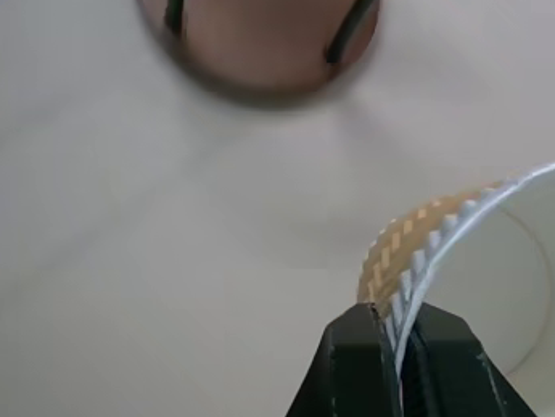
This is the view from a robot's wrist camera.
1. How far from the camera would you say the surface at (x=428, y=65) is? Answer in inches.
It's roughly 11.2 in from the lens.
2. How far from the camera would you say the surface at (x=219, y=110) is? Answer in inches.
It's roughly 10.3 in from the lens.
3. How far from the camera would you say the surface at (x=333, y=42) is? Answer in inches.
It's roughly 9.9 in from the lens.
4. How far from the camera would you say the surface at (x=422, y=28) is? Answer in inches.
It's roughly 11.3 in from the lens.
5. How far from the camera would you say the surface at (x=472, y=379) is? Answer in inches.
It's roughly 2.7 in from the lens.
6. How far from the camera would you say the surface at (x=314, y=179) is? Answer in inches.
It's roughly 10.4 in from the lens.
